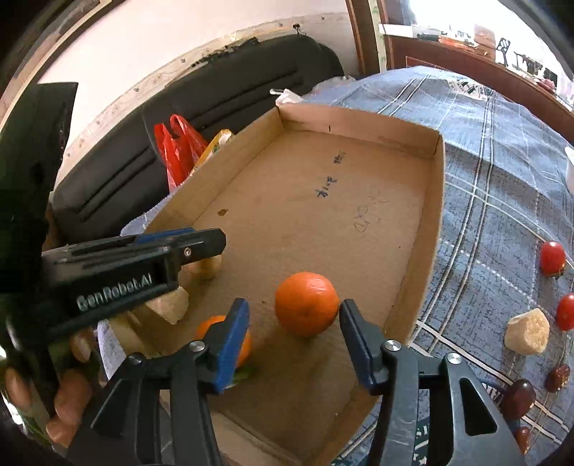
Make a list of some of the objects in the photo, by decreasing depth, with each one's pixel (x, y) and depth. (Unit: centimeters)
black leather sofa: [123, 176]; 81.2 cm
red plastic bag: [179, 155]; 78.6 cm
yellow package: [224, 135]; 78.3 cm
cardboard box: [353, 199]; 18.0 cm

